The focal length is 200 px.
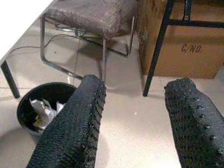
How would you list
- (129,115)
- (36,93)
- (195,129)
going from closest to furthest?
(195,129)
(36,93)
(129,115)

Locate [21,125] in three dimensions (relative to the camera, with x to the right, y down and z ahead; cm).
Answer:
(-30.0, 13.6, 68.5)

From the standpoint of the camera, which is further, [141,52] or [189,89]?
[141,52]

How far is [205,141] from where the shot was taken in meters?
0.063

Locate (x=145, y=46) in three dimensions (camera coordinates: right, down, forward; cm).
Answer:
(20.1, -22.7, 116.1)

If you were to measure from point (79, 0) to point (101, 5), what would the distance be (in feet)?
0.405

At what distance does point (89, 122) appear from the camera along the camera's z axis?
68mm

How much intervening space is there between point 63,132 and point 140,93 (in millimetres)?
1067

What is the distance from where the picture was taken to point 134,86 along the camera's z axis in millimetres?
1151

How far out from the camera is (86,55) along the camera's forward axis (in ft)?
4.280

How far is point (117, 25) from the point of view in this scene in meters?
0.893

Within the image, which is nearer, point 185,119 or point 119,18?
point 185,119

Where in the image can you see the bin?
(43, 103)

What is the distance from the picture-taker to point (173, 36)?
0.998m

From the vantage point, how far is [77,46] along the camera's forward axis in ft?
4.499

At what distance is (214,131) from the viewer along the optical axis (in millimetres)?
62

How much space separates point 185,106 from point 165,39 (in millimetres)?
995

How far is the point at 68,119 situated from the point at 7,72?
3.211 ft
